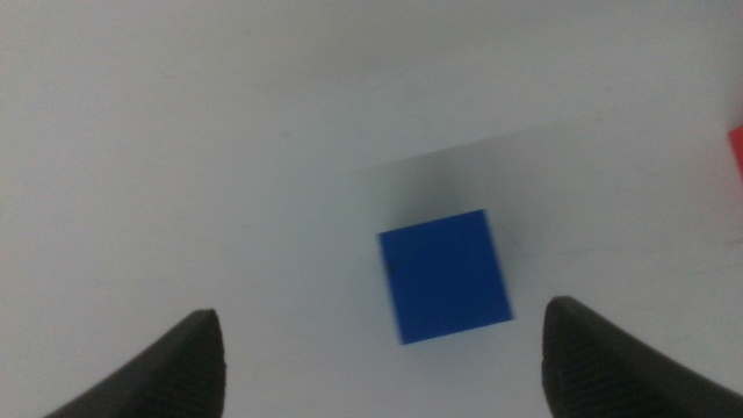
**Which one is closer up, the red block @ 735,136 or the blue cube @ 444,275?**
the blue cube

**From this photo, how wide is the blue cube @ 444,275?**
about 4.8 cm

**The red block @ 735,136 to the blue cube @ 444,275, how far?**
about 19.0 cm

